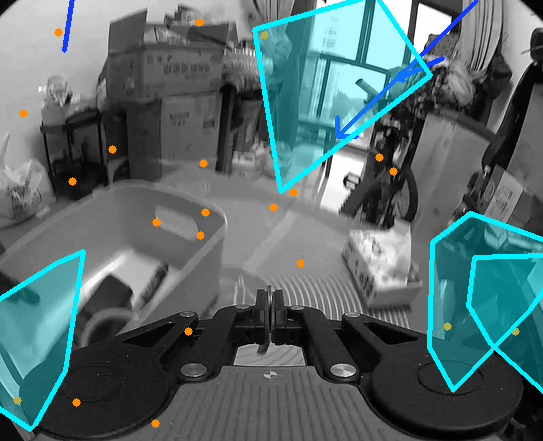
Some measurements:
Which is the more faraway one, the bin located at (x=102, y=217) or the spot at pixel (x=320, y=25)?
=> spot at pixel (x=320, y=25)
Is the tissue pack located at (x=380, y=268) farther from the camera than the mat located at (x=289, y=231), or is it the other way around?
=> mat
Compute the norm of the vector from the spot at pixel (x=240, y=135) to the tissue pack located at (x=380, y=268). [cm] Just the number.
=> 141.3
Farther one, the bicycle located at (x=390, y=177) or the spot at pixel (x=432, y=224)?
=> spot at pixel (x=432, y=224)
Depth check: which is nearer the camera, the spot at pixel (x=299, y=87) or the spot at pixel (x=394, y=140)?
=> spot at pixel (x=394, y=140)
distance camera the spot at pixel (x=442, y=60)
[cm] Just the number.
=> 120.9
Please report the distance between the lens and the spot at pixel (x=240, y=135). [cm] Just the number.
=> 152.0
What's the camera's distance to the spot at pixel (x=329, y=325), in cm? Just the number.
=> 8.3
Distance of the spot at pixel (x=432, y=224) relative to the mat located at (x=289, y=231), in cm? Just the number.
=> 116.5
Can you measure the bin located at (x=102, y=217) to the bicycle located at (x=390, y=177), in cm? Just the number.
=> 94.5
